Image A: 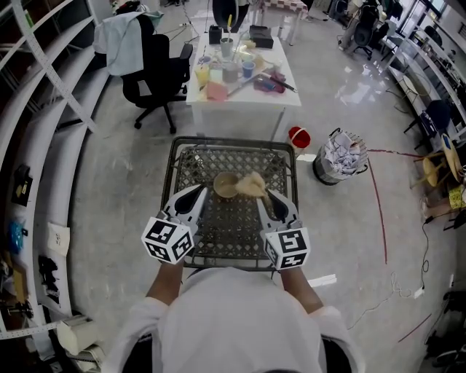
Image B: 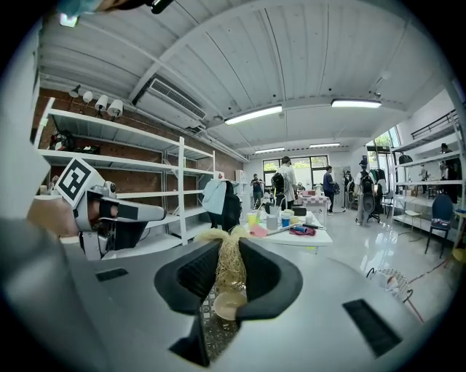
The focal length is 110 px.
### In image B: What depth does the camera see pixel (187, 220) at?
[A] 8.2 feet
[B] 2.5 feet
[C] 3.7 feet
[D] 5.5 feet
[A]

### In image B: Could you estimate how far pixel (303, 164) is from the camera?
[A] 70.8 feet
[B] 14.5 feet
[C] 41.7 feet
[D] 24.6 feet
[B]

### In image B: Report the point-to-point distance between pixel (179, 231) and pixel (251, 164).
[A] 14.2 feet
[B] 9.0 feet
[A]

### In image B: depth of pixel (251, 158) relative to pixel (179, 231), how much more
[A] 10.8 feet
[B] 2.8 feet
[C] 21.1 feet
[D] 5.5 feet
[A]

